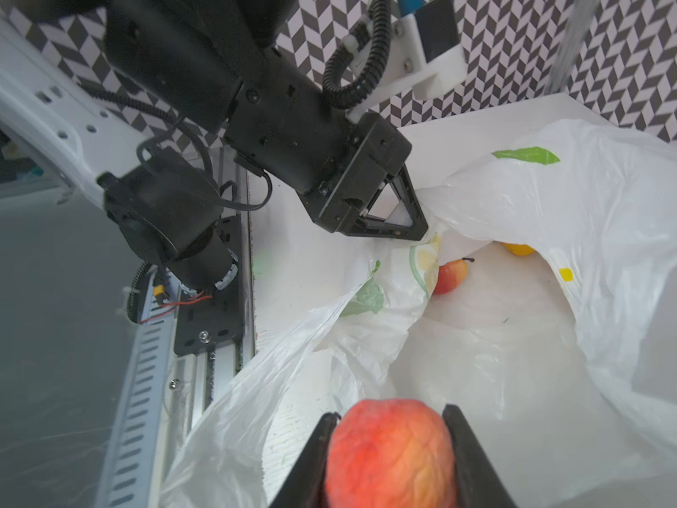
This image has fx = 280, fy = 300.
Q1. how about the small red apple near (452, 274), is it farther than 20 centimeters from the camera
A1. Yes

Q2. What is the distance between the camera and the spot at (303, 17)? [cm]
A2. Approx. 49.0 centimeters

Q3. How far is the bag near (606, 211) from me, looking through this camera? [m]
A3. Approx. 0.176 meters

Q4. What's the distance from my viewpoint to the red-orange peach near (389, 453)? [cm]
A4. Approx. 6.6 centimeters

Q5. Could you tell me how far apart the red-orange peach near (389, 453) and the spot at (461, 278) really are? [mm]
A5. Approx. 299 millimeters

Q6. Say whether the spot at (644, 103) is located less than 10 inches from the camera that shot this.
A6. No

